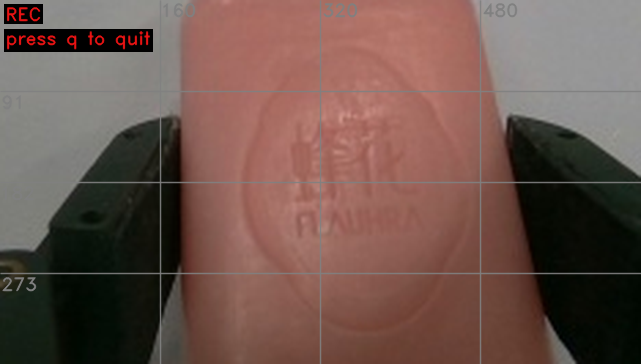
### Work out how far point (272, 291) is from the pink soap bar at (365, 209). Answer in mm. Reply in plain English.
I'd say 17 mm.

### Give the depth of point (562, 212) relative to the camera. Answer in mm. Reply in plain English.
It's roughly 82 mm from the lens.

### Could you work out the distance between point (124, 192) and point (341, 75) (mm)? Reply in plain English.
About 35 mm apart.

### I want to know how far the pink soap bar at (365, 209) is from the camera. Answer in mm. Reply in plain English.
About 82 mm from the camera.

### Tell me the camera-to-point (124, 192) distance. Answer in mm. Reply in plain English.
Looks like 74 mm.

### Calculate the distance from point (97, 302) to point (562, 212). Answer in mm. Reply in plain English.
Roughly 60 mm.

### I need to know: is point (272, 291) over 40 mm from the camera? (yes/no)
yes

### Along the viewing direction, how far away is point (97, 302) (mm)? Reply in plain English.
I'd say 69 mm.

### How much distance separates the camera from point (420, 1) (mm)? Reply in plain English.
It's about 92 mm away.

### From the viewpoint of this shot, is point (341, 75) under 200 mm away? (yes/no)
yes

